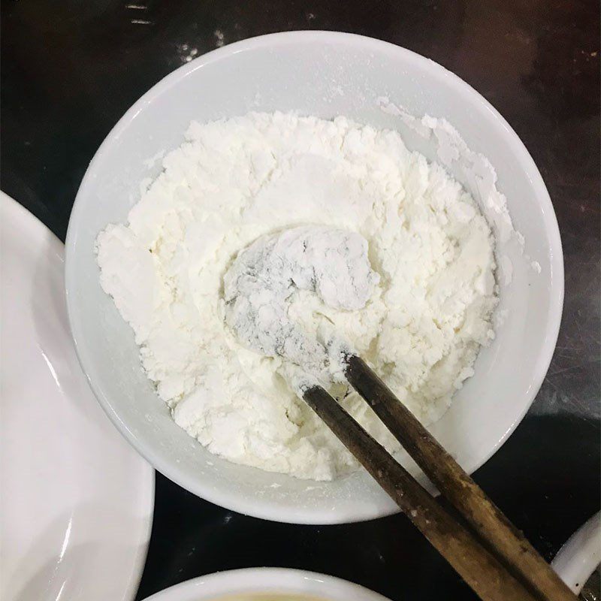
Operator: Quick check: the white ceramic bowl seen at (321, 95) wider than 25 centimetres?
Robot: nope
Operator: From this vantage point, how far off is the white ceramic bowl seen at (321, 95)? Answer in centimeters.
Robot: 26.0 centimetres from the camera.
